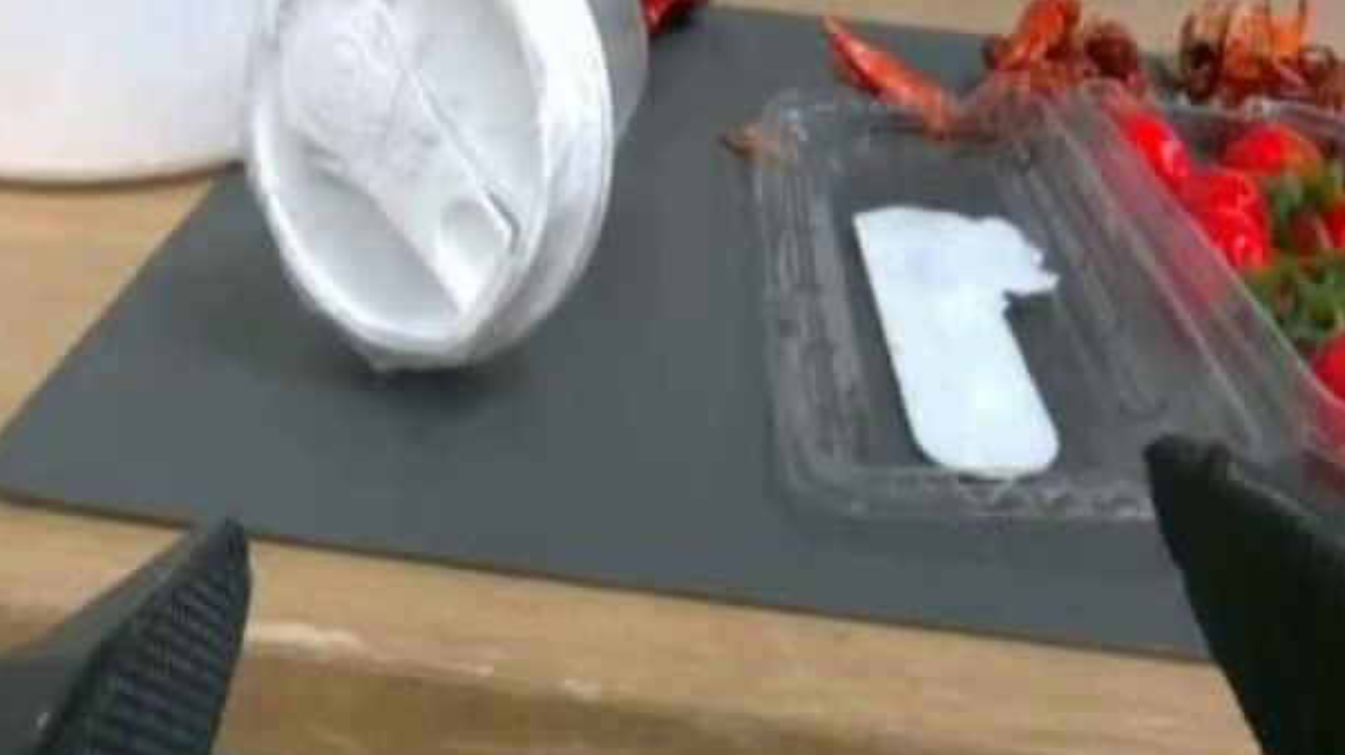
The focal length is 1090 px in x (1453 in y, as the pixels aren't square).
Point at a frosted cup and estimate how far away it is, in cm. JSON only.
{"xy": [434, 108], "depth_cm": 23.8}
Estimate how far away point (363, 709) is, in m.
0.213
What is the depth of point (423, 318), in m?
0.251
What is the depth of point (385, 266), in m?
0.250
